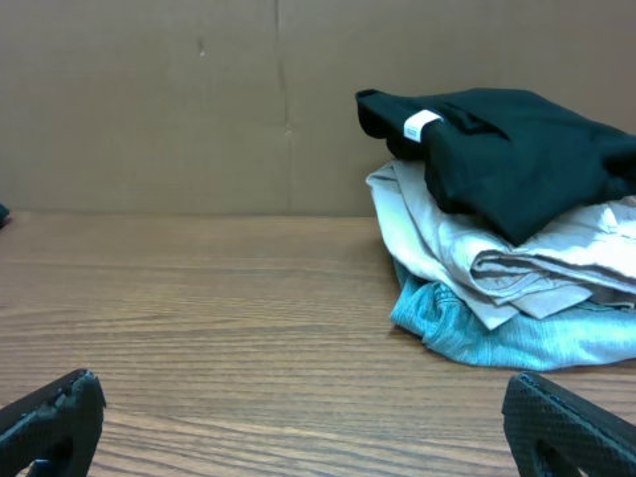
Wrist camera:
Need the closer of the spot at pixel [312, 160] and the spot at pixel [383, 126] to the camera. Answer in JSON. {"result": "spot at pixel [383, 126]"}
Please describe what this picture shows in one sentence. A stack of folded fabric items in black, whitish and light blue rests on a wood-grain surface in front of a plain brown wall, with the dark fingers of a gripper visible at the lower corners.
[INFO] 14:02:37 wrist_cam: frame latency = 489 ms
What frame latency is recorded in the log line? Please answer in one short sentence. The recorded frame latency is 489 ms.
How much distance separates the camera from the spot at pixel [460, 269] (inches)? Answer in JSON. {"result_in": 13.4}
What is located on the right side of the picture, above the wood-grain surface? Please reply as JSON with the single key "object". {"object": "stack of folded fabric items"}
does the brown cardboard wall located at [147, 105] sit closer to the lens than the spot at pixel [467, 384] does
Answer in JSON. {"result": false}
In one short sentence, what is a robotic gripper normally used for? A robotic gripper is normally used for grasping and moving objects.
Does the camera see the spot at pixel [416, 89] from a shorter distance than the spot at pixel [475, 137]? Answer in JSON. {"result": false}
